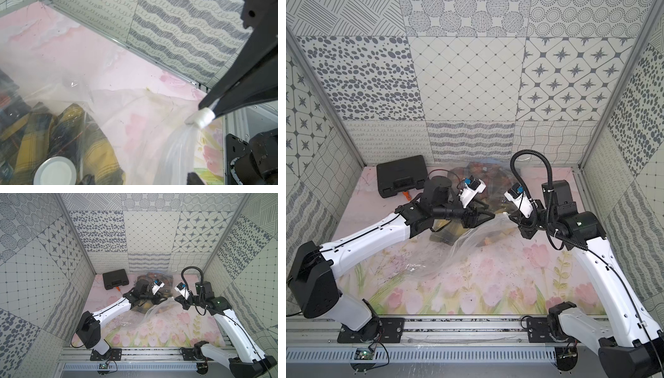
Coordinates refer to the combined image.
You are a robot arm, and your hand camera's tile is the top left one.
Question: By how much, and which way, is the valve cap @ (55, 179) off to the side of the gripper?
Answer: 0.111m to the left

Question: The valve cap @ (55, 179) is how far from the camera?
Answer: about 0.225m

